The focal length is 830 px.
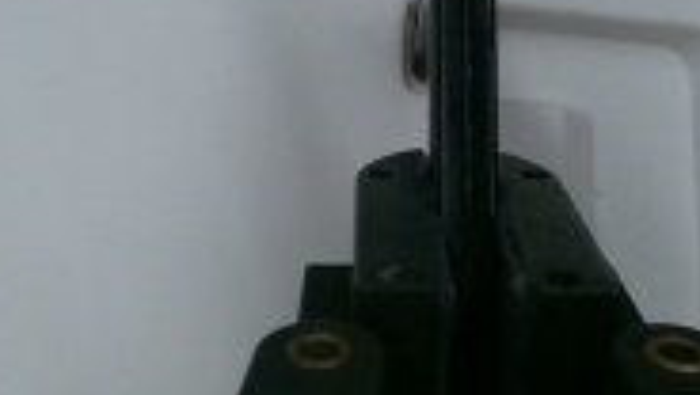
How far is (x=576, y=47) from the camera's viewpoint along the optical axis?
13.0 cm

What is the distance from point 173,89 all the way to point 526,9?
0.06m

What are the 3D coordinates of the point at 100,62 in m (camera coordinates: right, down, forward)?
(-0.031, -0.017, 0.104)

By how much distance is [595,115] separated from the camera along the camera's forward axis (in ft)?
0.42

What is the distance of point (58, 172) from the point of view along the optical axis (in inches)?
3.90

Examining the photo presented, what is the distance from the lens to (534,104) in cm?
12.8

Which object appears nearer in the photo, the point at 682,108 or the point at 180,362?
the point at 180,362

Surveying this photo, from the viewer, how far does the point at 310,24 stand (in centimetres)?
11.3

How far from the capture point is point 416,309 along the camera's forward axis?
74mm

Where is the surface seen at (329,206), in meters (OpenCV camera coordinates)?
(-0.003, 0.001, 0.107)

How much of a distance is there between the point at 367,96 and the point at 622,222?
45mm

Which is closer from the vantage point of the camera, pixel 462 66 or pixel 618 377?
pixel 618 377

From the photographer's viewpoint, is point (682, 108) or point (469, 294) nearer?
point (469, 294)

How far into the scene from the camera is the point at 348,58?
113 millimetres

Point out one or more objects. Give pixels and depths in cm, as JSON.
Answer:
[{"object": "white lid", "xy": [138, 172], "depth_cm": 10.2}]

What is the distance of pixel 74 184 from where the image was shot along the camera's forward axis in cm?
9.9

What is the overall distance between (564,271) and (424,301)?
0.01 metres
